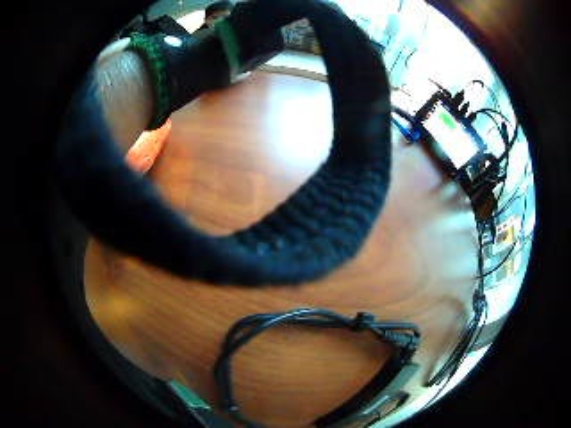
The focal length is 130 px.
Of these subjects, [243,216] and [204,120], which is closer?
[243,216]

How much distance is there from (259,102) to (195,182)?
0.119 metres

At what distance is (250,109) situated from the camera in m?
0.125

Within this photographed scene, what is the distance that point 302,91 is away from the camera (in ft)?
0.502

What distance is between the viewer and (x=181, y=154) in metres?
0.095

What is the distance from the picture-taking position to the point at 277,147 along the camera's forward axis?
108mm

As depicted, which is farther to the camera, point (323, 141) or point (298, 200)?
point (323, 141)

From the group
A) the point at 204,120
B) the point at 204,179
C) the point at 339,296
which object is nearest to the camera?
the point at 339,296

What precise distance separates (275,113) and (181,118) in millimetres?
116

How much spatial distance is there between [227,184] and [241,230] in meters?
0.036

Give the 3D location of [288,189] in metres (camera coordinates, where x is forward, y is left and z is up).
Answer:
(0.095, 0.001, 0.012)

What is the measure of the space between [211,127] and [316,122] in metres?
0.109

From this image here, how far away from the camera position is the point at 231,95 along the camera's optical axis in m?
0.134

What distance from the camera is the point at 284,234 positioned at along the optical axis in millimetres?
79

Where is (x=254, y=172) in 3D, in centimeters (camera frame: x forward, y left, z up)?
(9.6, 2.6, 2.5)

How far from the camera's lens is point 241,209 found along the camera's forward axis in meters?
0.085

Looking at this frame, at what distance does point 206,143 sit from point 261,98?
9.2cm

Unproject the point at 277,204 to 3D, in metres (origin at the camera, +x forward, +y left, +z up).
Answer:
(0.090, 0.008, 0.001)

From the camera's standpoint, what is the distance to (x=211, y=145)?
10.1 centimetres

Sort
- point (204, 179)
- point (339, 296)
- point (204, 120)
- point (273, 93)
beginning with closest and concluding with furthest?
point (339, 296) < point (204, 179) < point (204, 120) < point (273, 93)

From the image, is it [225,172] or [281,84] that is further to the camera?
[281,84]

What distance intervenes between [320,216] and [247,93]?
0.180 meters

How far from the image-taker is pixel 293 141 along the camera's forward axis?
0.112 m
